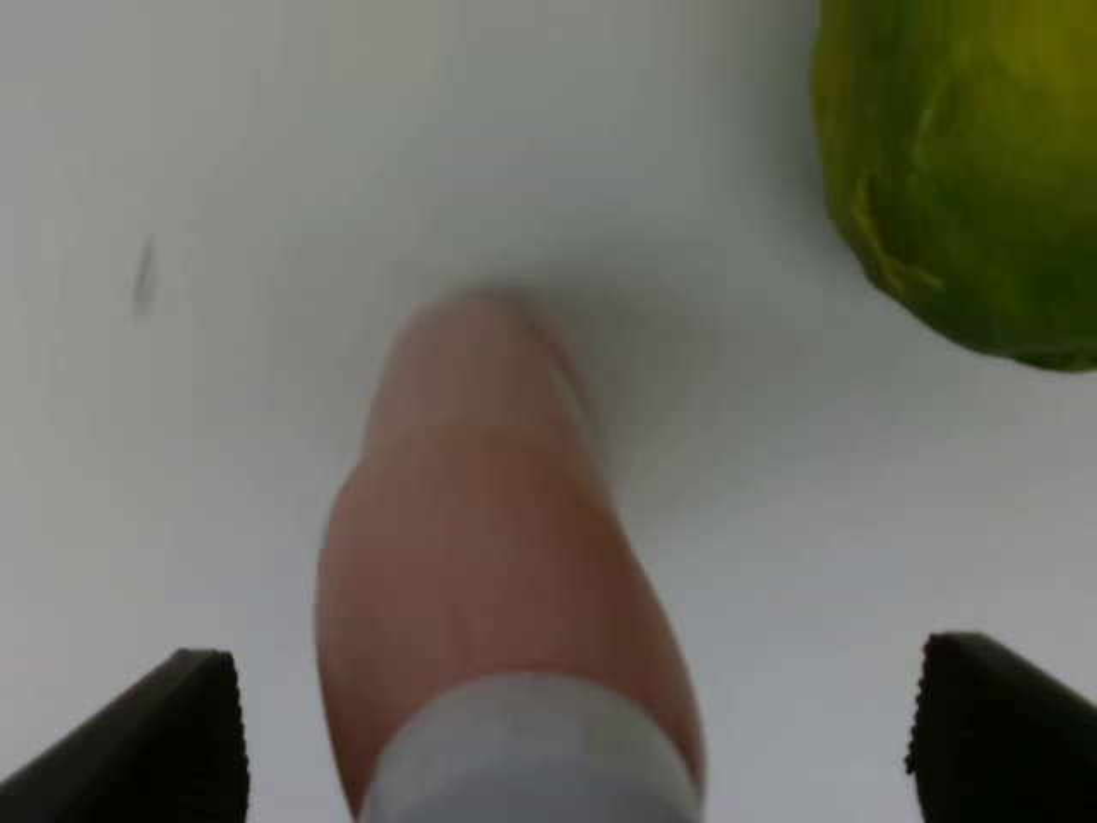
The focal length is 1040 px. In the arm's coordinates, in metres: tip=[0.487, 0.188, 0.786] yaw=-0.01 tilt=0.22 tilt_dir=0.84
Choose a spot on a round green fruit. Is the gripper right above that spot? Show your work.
Round green fruit: pixel (967, 170)
Going straight down, the gripper lands at: (534, 538)
Offset right in the picture ≈ 0.043 m
Offset up in the picture ≈ 0.057 m
Picture right, in the arm's axes = (cos(yaw), sin(yaw)) = (cos(-0.01), sin(-0.01)) = (1.000, -0.010)
Picture up, in the arm's axes = (-sin(yaw), cos(yaw)) = (0.010, 1.000)
Move = offset right × picture right + offset up × picture up = 0.043 × (1.000, -0.010) + 0.057 × (0.010, 1.000) = (0.044, 0.057) m
New position = tip + move = (0.487, 0.188) + (0.044, 0.057) = (0.531, 0.245) m
Length of the move = √(0.044² + 0.057²) = 0.072 m
Lined up (within 0.02 m)? 0.072 ≥ 0.02, so no
